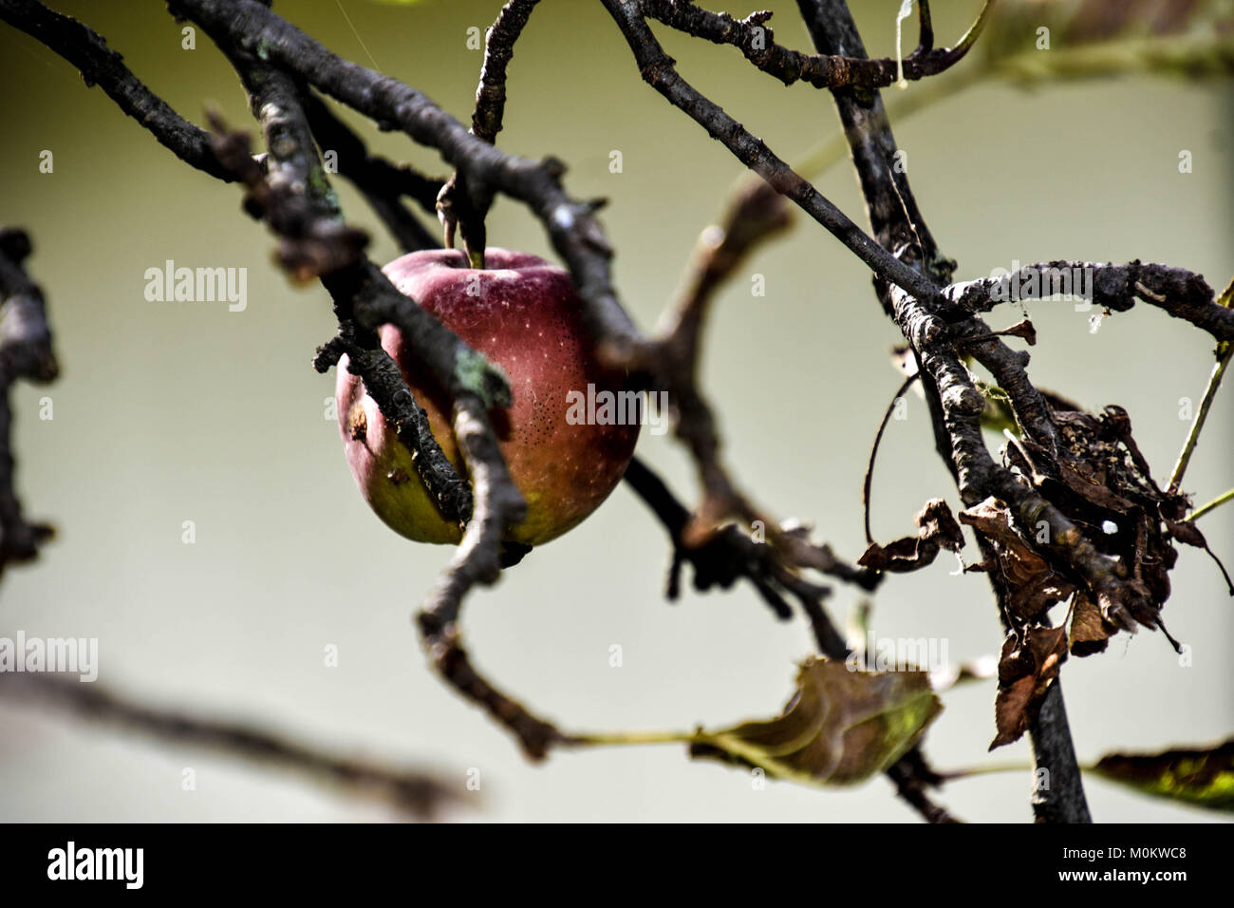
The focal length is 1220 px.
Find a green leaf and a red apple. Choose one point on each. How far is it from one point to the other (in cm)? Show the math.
Green leaf: pixel (831, 726), depth ≈ 25.2 cm
Red apple: pixel (538, 385), depth ≈ 26.6 cm
Offset across the image ≈ 9.4 cm
Depth offset = 26.6 − 25.2 = 1.4 cm
Total distance = √(offset across the image² + depth offset²) = √(9.4² + 1.4²) = 9.5 cm
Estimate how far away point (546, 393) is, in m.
0.267
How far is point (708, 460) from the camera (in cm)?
15.2
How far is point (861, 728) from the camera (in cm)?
25.4
